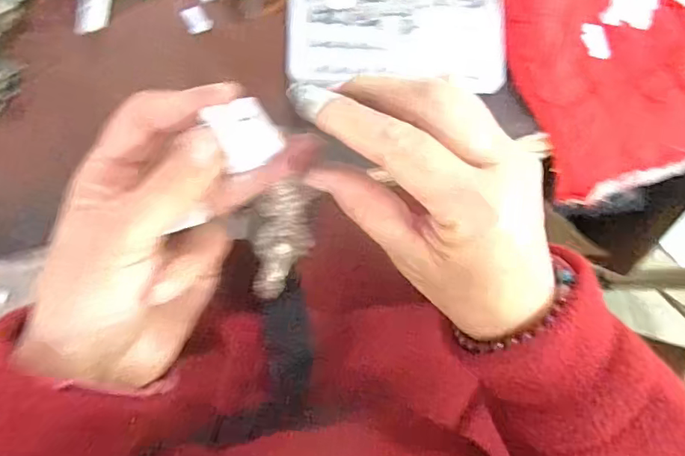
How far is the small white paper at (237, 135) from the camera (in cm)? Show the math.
Opposite edges: (229, 102), (262, 166)
Actual size ≈ 2.9 cm
Size in pixels = √((262 - 229)² + (166 - 102)²) = 72 px
Focal length ≈ 550 px
Depth = focal length · actual size / size in pixels = 550 · 2.9 / 72 = 22.2 cm
